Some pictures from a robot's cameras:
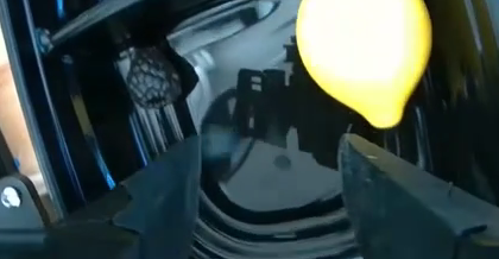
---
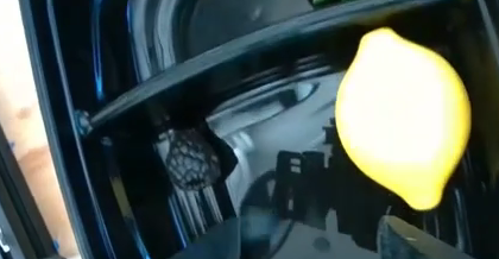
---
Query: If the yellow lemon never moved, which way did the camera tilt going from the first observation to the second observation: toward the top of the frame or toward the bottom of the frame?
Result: Toward the top of the frame
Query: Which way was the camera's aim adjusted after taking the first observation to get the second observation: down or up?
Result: Up
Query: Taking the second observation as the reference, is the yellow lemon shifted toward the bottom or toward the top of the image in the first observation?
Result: Toward the top
